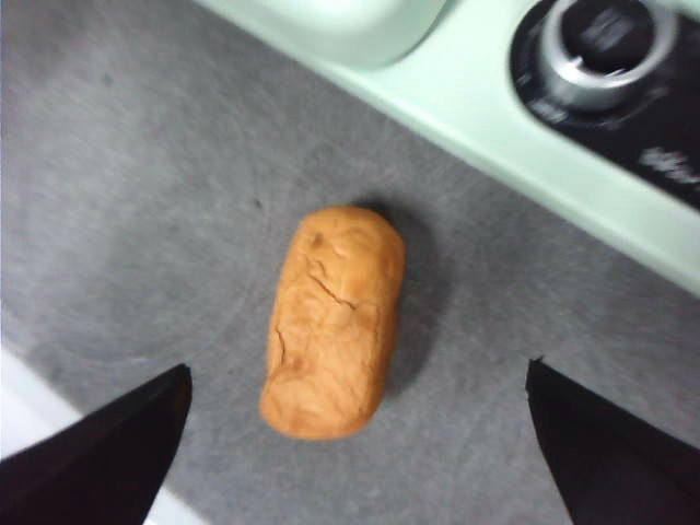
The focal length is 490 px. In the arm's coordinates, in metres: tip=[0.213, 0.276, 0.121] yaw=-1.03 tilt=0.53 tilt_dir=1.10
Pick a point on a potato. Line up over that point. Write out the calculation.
Potato: pixel (334, 319)
Where the gripper would land: (426, 344)
Error right in the image: about -0.026 m
Error up in the image: about 0.012 m
Image right, in the arm's axes = (cos(yaw), sin(yaw)) = (cos(-1.03), sin(-1.03)) = (0.515, -0.857)
Image up, in the arm's axes = (-sin(yaw), cos(yaw)) = (0.857, 0.515)
Move = error right * image right + error up * image up = -0.026 * (0.515, -0.857) + 0.012 * (0.857, 0.515) = (-0.003, 0.028) m
New position = tip + move = (0.213, 0.276) + (-0.003, 0.028) = (0.210, 0.304) m
Length of the move = sqrt((-0.003)^2 + 0.028^2) = 0.028 m
Lined up already (within 0.02 m)? 0.028 >= 0.02, so no
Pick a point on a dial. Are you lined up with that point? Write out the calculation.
Dial: pixel (598, 44)
Where the gripper would land: (426, 344)
Error right in the image: about 0.059 m
Error up in the image: about 0.091 m
Image right, in the arm's axes = (cos(yaw), sin(yaw)) = (cos(-1.03), sin(-1.03)) = (0.515, -0.857)
Image up, in the arm's axes = (-sin(yaw), cos(yaw)) = (0.857, 0.515)
Move = error right * image right + error up * image up = 0.059 * (0.515, -0.857) + 0.091 * (0.857, 0.515) = (0.108, -0.004) m
New position = tip + move = (0.213, 0.276) + (0.108, -0.004) = (0.321, 0.272) m
Length of the move = sqrt(0.108^2 + (-0.004)^2) = 0.108 m
Lined up (within 0.02 m)? 0.108 >= 0.02, so no
